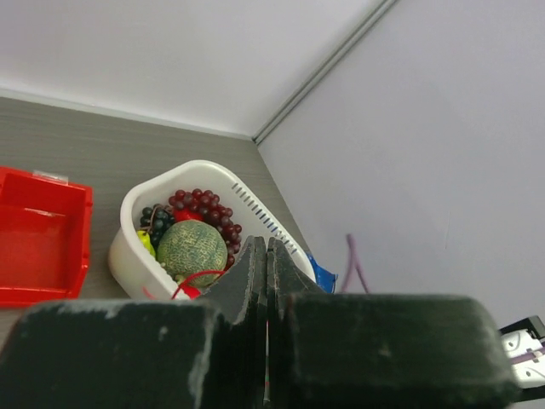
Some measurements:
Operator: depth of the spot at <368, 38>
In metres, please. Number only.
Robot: 0.889
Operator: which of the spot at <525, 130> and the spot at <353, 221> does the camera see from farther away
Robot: spot at <353, 221>
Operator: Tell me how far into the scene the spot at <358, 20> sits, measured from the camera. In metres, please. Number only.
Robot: 0.881
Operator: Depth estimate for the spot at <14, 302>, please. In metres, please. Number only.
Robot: 0.415
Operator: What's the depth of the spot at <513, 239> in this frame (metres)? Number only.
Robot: 0.687
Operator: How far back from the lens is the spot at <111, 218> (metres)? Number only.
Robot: 0.602
